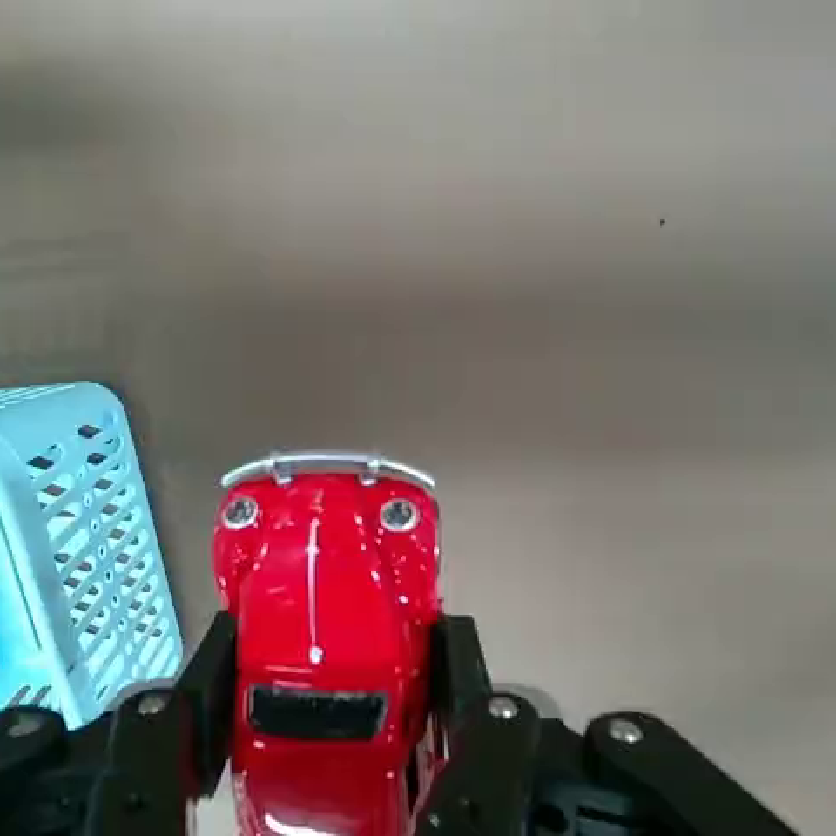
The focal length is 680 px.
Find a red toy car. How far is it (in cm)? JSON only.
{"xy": [324, 535], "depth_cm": 13.0}
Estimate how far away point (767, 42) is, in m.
0.381
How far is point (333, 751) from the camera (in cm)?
12.1
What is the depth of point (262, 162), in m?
0.439
